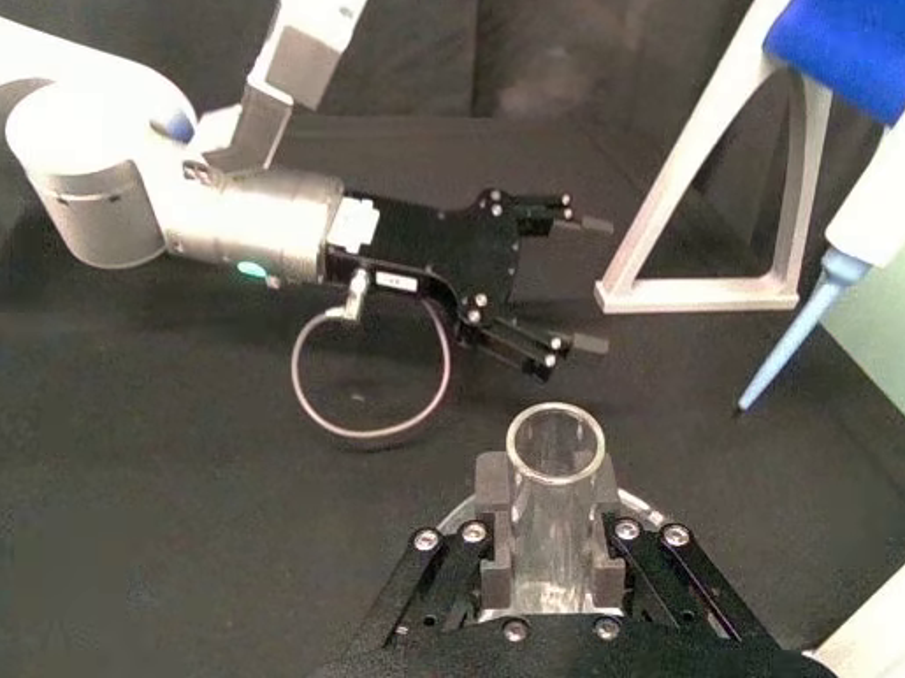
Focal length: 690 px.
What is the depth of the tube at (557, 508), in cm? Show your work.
True span ≈ 1.7 cm
Endpoints: (512, 508), (594, 508)
Apparent span = 594 - 512 = 82 px
Depth = focal length · true span / apparent span = 690 · 1.7 / 82 = 14.3 cm
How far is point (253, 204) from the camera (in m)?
0.34
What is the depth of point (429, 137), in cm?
74.0
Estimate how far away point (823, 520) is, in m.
0.39
